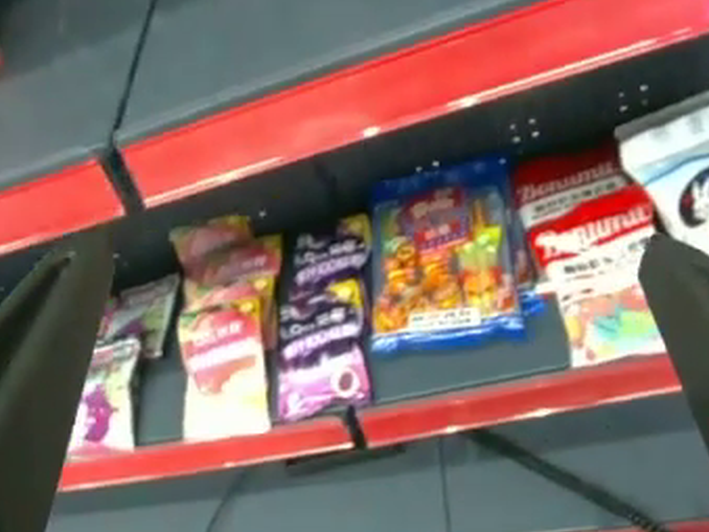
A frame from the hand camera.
distance camera to pixel (622, 298) - 65.6 centimetres
farther item, pixel (649, 164) vs pixel (44, 430) - pixel (649, 164)
point-to-point distance pixel (139, 109)–pixel (44, 430) - 36.8 centimetres
farther-by pixel (176, 526) vs pixel (245, 279) - 29.0 centimetres
lens-to-pixel (139, 109) distance - 43.0 centimetres
